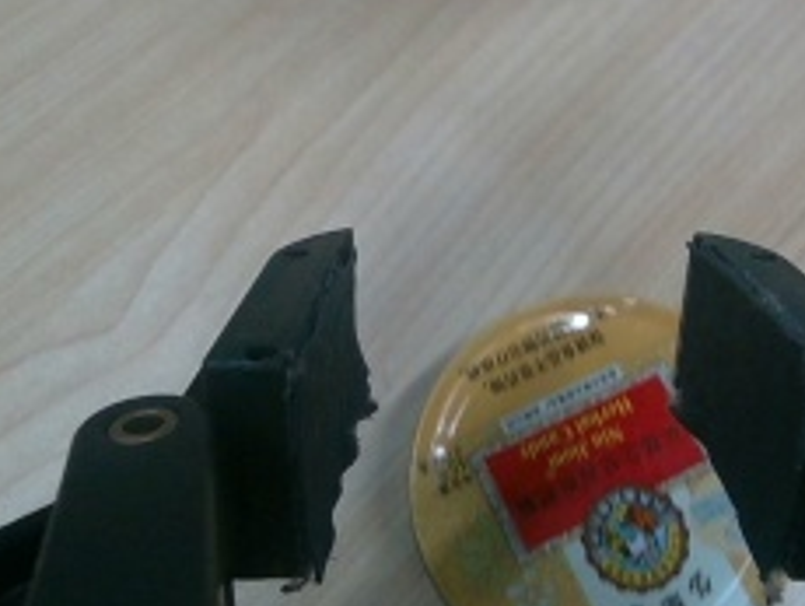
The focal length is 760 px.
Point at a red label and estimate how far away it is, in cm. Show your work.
Position in the image: (617, 446)
Opposite edges: (570, 416), (608, 491)
Size in the image = √((608 − 570)² + (491 − 416)²) = 84 px
Physical size ≈ 1.5 cm
Distance = focal length × physical size ÷ size in the image = 760 × 1.5 ÷ 84 = 13.6 cm
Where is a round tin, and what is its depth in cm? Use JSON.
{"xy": [579, 530], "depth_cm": 13.1}
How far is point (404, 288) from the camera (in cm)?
17.7
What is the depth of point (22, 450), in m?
0.170
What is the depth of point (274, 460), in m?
0.076
